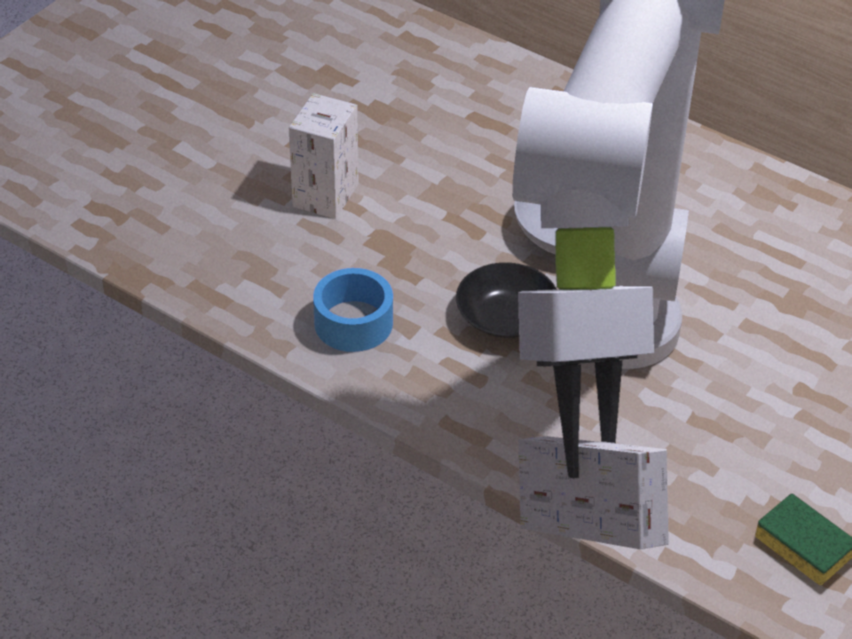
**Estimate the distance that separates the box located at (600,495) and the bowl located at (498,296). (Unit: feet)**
2.0 ft

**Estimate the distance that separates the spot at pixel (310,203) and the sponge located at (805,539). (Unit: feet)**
2.6 ft

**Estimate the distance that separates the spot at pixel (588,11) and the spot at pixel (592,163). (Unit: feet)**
3.9 ft

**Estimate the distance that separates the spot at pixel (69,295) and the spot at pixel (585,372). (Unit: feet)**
5.0 ft

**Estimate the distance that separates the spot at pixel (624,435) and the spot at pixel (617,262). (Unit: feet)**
0.7 ft

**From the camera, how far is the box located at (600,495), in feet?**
5.5 ft

